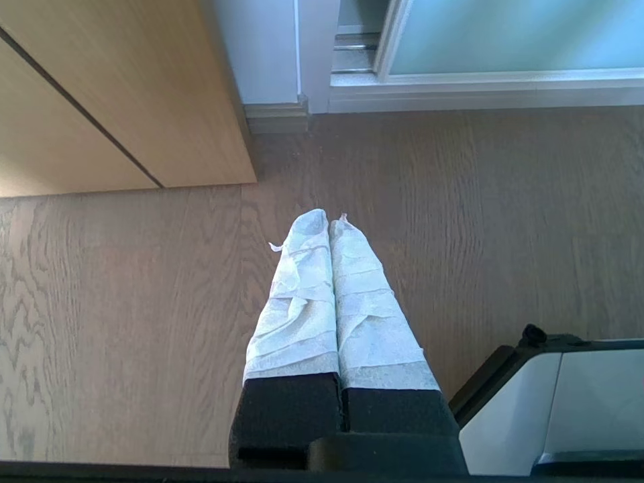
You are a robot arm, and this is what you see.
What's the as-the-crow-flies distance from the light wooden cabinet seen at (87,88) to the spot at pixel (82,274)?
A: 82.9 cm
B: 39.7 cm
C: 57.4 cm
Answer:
B: 39.7 cm
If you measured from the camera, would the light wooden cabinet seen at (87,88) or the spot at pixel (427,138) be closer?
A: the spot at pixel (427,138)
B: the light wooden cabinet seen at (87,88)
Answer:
B: the light wooden cabinet seen at (87,88)
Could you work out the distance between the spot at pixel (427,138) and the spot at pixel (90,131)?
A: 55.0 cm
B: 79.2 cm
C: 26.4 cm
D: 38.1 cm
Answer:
A: 55.0 cm
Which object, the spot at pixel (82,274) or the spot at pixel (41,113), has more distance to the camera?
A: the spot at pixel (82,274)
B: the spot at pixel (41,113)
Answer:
A: the spot at pixel (82,274)
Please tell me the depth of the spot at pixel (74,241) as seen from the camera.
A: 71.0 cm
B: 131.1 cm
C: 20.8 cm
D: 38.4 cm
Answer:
A: 71.0 cm
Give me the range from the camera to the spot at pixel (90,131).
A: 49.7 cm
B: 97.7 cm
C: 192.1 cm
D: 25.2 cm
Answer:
A: 49.7 cm
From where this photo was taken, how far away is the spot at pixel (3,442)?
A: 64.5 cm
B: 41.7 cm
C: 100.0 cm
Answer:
A: 64.5 cm
